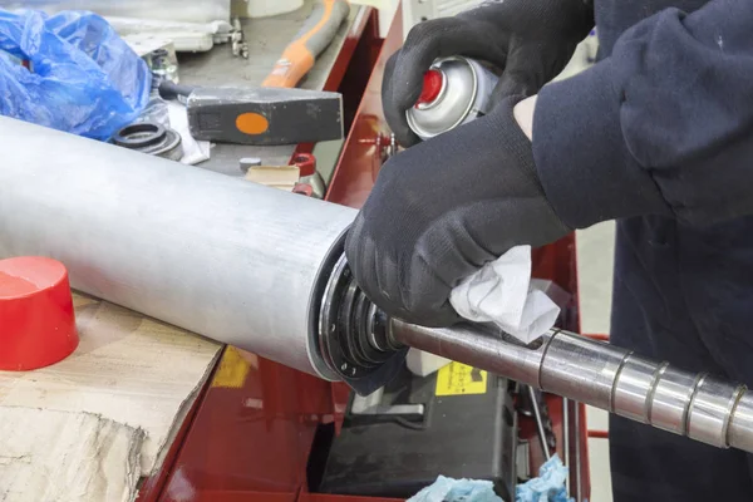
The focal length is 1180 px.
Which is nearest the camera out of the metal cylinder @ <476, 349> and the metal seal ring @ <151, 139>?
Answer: The nearer one is the metal cylinder.
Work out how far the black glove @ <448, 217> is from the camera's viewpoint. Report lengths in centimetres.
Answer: Close to 73.0 cm.
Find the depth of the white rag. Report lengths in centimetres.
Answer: The camera is 74.1 cm from the white rag.
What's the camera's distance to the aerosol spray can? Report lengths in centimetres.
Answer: Roughly 83.9 cm.
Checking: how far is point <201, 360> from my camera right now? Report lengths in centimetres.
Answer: It's roughly 82.7 cm from the lens.
